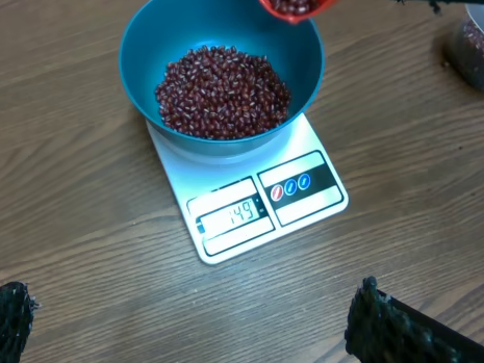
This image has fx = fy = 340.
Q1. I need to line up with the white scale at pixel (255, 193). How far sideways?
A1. 56 mm to the right

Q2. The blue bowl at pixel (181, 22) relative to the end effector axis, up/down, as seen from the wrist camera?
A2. 68 mm up

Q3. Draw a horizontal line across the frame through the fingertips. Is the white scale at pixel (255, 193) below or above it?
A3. above

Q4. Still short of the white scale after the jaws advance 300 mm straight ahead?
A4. no

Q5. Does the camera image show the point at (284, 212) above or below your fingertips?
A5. above

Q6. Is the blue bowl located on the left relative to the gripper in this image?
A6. yes

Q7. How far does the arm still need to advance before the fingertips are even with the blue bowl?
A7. approx. 292 mm

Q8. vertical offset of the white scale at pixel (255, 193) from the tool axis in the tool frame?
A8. 78 mm down

